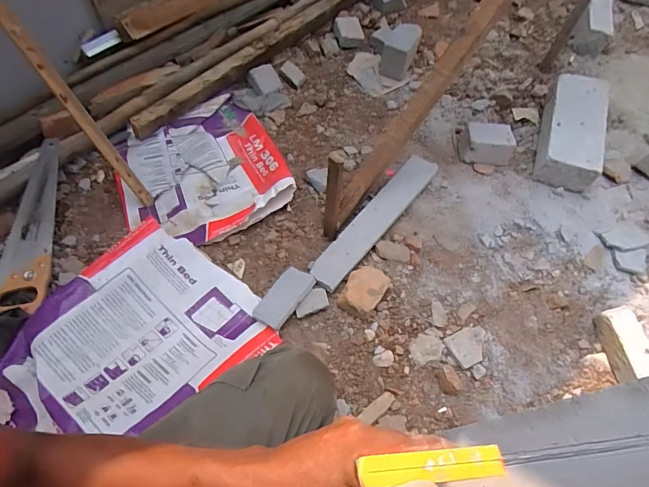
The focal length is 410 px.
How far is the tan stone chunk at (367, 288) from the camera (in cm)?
89.3
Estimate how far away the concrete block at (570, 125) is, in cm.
106.2
